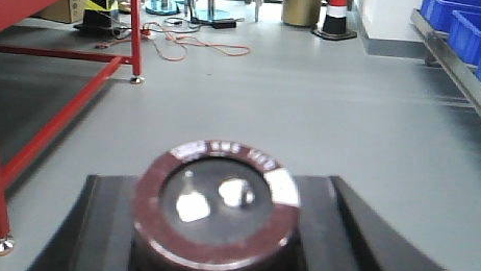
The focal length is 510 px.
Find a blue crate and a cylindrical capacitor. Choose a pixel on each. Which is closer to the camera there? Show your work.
Blue crate: pixel (440, 1), depth ≈ 268.6 cm
Cylindrical capacitor: pixel (217, 203), depth ≈ 9.0 cm
Comparison: 9.0 < 268.6
Closer: cylindrical capacitor
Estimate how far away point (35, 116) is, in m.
2.429
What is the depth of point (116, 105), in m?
2.580
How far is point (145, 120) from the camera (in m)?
2.435
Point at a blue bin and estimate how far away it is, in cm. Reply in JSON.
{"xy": [471, 27], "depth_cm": 224.2}
